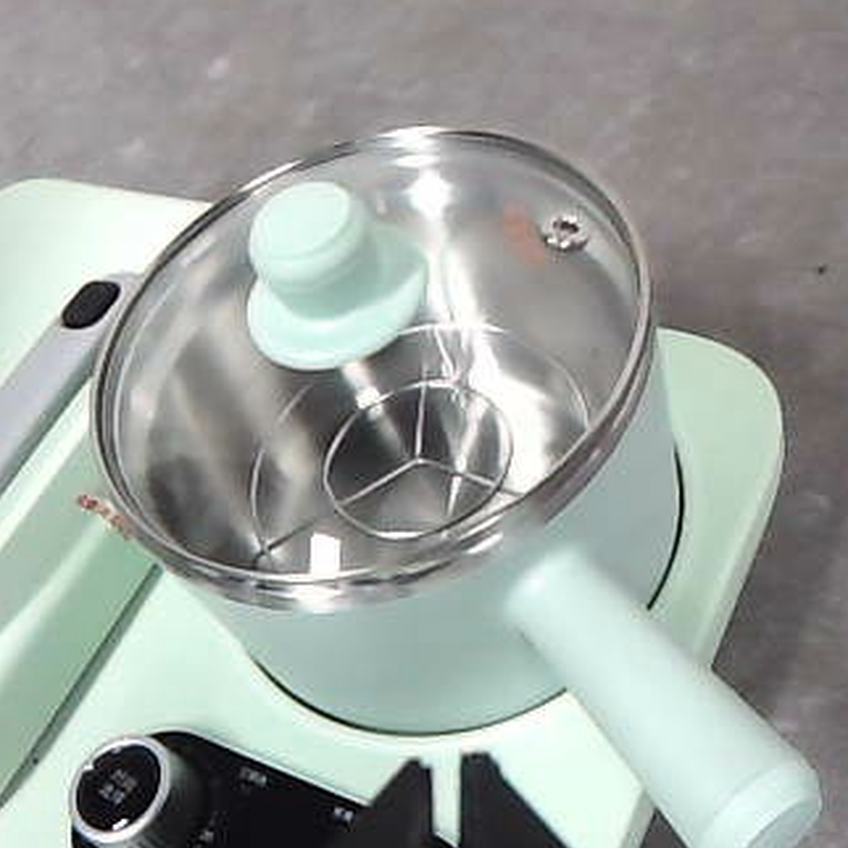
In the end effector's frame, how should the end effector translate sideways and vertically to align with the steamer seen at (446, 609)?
1 mm right and 53 mm down.
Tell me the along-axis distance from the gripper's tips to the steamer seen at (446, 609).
154 mm.
